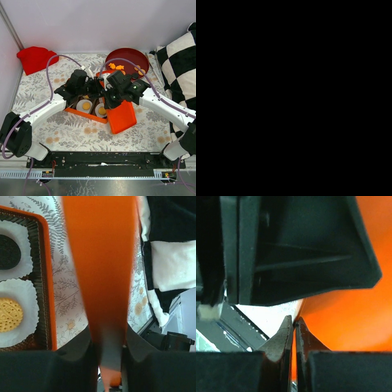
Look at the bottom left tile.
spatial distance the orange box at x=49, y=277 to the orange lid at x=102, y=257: 8.3 inches
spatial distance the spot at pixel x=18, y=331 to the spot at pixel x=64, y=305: 3.6 inches
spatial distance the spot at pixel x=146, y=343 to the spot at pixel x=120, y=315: 1.0 inches
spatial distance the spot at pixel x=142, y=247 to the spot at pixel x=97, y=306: 18.7 inches
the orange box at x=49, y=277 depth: 9.9 inches
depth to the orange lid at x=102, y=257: 2.1 inches
